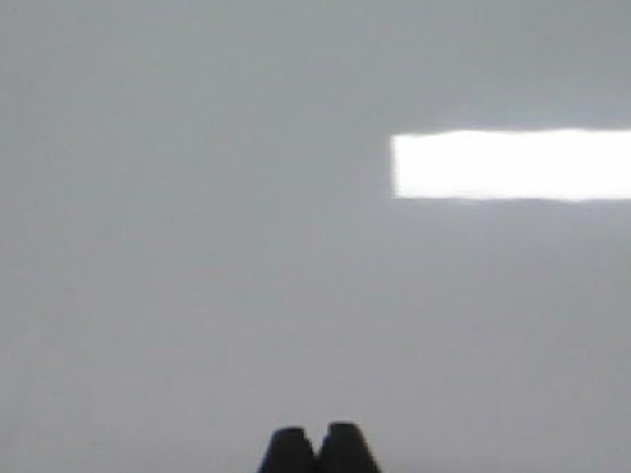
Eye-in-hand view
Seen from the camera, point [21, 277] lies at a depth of 24.6 cm.
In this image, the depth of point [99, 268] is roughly 24.0 cm.
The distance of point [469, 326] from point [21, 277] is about 13.2 cm.
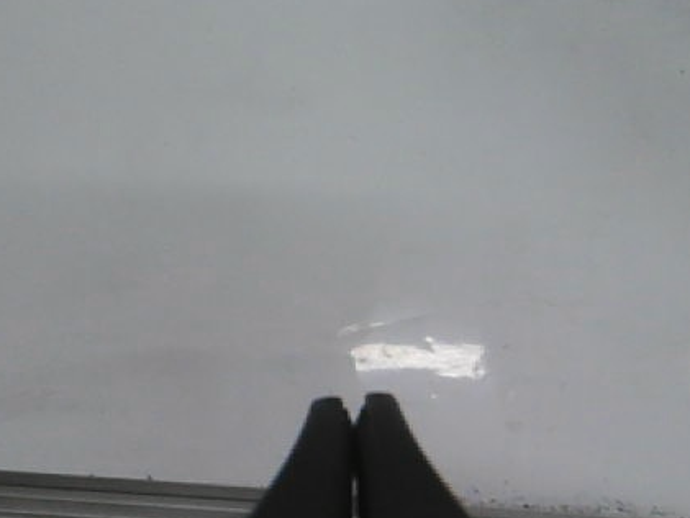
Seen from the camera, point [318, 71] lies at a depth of 17.2 cm.
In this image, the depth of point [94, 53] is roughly 17.0 cm.
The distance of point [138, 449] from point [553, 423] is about 8.6 cm.
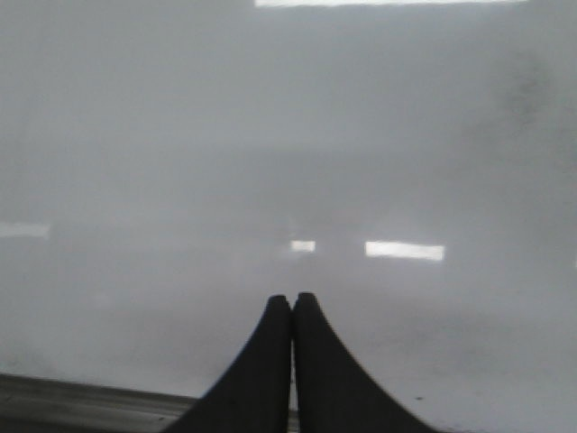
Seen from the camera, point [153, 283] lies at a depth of 19.6 cm.
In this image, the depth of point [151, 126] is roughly 19.8 cm.
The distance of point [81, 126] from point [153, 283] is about 7.8 cm.
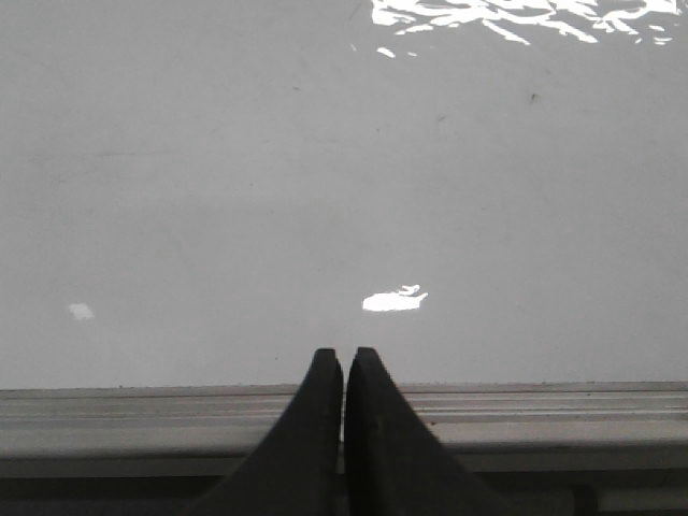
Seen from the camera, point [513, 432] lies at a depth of 16.5 cm.
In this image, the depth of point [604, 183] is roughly 19.3 cm.
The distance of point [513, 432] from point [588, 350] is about 3.9 cm.
